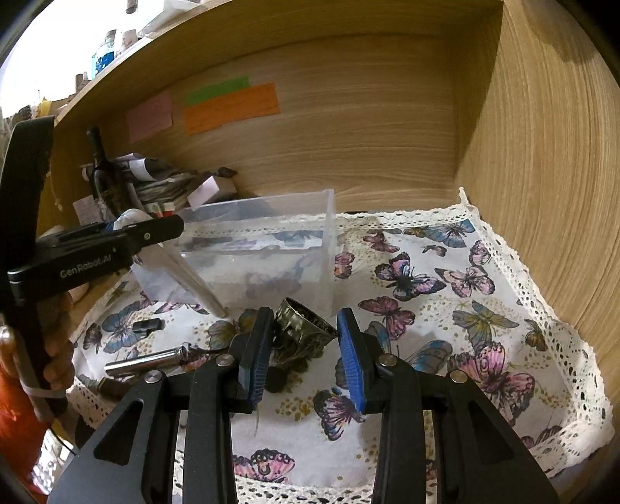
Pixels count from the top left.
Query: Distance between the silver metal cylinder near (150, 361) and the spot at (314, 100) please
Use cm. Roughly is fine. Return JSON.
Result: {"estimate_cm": 44}
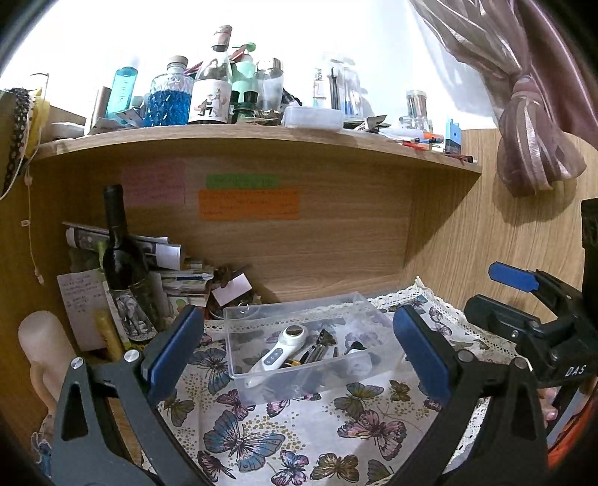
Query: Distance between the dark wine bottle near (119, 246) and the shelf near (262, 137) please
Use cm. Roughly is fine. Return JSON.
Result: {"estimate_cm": 23}
